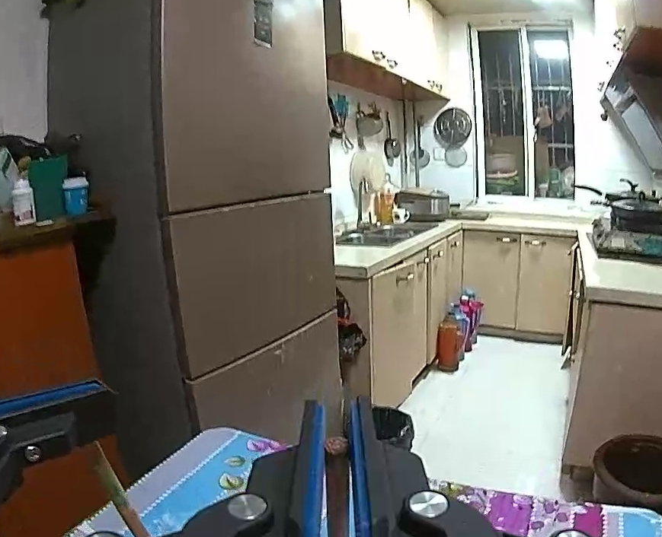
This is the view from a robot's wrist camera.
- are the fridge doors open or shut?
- the fridge doors are shut.
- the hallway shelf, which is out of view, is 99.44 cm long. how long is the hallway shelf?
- the hallway shelf is 99.44 cm long.
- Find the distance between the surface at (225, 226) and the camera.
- 97 cm
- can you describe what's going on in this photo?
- it's a kitchen with pale cabinets, a sink on the left counter and a stove on the right, with a window at the back. a big brownish fridge stands on the left, and some bottles sit on the white floor. in front, the gripper is holding something brown over a colourful patterned cloth.
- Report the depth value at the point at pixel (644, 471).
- 120 cm
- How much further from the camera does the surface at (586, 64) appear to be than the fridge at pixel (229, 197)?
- 177 cm
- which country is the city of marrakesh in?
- marrakesh is in morocco.
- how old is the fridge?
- can't tell from a photo.
